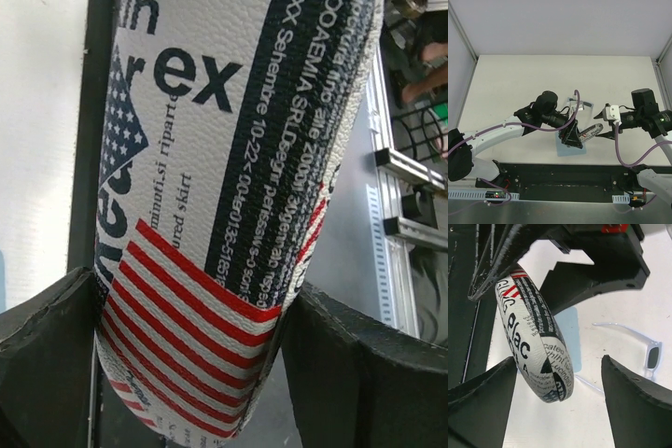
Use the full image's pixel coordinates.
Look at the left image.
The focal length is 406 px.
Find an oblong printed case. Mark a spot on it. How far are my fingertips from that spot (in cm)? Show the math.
Where the fingertips would meet: pixel (190, 284), depth ≈ 14.9 cm
Oblong printed case: pixel (211, 139), depth ≈ 9.5 cm
Ahead = object depth − fingertip depth = 9.5 − 14.9 = -5.4 cm
Right of the fingertips ≈ 0.5 cm
Down from the fingertips ≈ -4.1 cm
Distance = √(ahead² + right² + down²) = √((-5.4)² + 0.5² + (-4.1)²) = 6.8 cm
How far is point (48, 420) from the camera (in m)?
0.10
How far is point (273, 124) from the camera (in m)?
0.09
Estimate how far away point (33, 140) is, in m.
0.33
